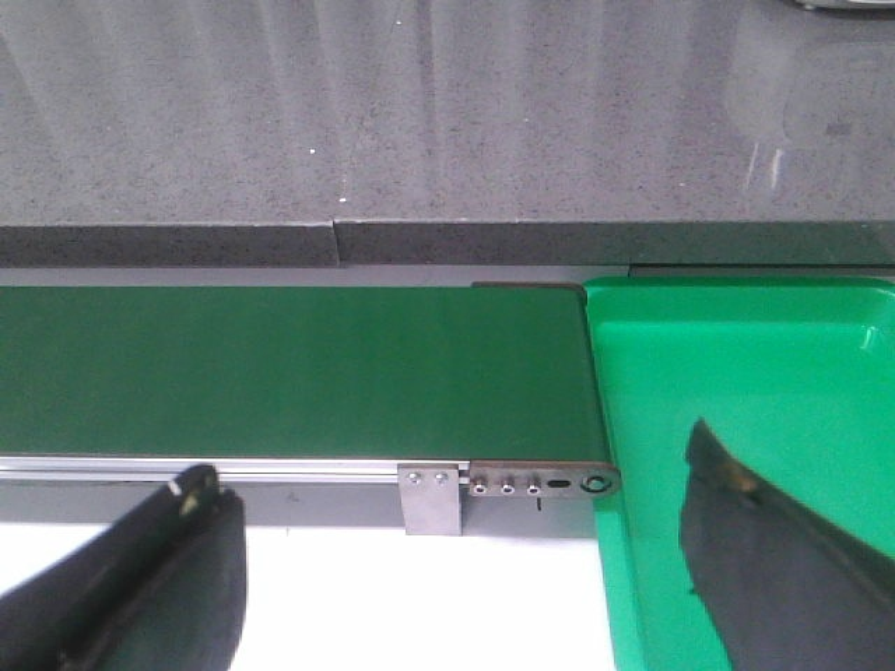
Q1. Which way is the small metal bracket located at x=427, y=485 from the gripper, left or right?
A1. left

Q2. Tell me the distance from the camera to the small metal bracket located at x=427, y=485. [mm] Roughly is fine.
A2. 383 millimeters

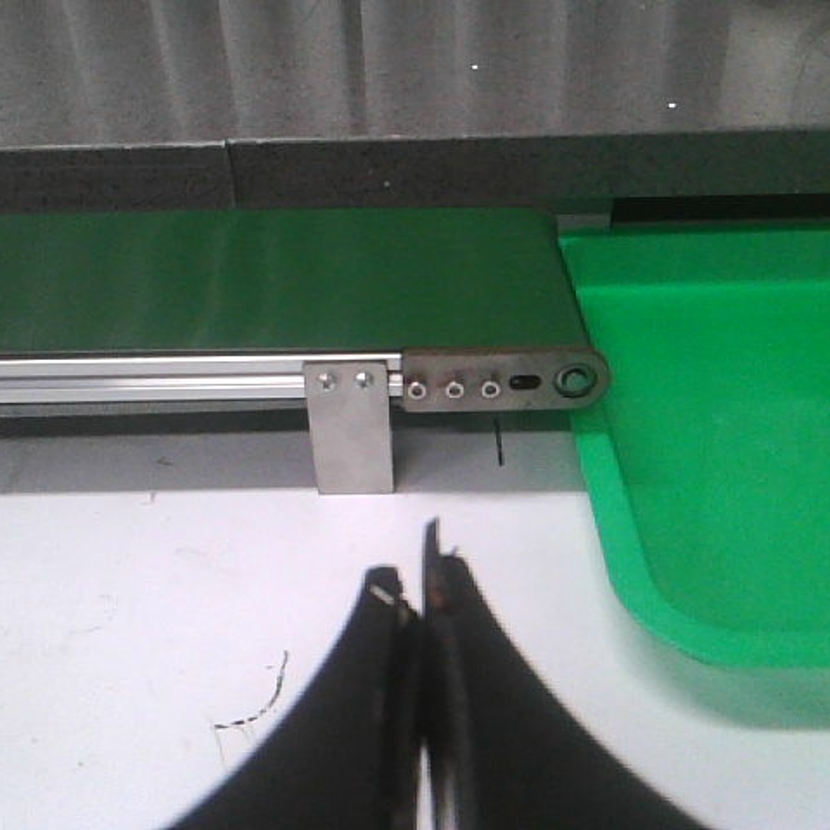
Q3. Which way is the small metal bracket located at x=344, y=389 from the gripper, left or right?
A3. left

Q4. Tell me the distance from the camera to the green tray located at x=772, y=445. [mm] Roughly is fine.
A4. 388 millimeters

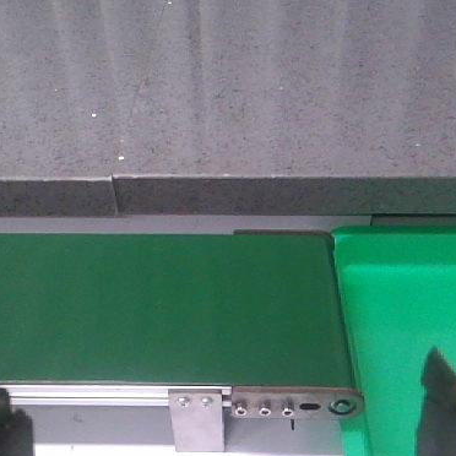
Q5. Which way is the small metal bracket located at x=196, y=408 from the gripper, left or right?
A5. left

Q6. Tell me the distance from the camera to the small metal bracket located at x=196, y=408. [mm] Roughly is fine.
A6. 382 millimeters

